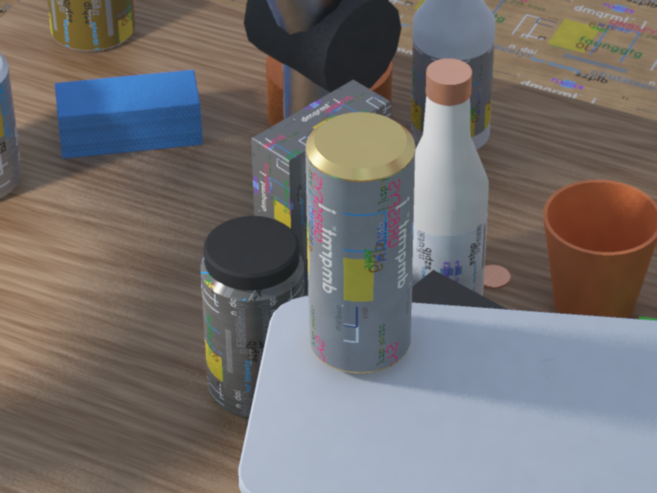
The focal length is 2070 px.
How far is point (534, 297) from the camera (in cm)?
153.9
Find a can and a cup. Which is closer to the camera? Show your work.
Can: at (360, 241), depth: about 100.3 cm
Cup: at (601, 230), depth: about 153.3 cm
Comparison: 100.3 < 153.3
Closer to the camera: can
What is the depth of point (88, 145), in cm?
166.8
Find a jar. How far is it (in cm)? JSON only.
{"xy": [245, 301], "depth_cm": 136.7}
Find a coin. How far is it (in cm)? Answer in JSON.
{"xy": [495, 277], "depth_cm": 155.4}
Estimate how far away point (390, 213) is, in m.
0.998
